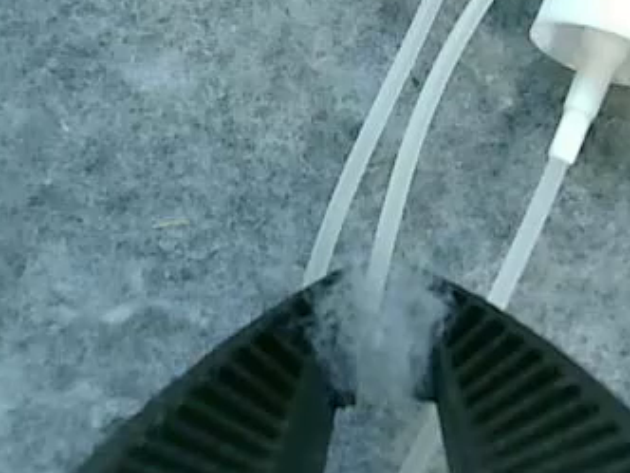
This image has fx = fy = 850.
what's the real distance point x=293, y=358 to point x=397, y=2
About 65 millimetres.

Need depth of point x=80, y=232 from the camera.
About 155 millimetres.

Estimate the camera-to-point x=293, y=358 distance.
About 118 millimetres.

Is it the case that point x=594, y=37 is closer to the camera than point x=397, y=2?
Yes.

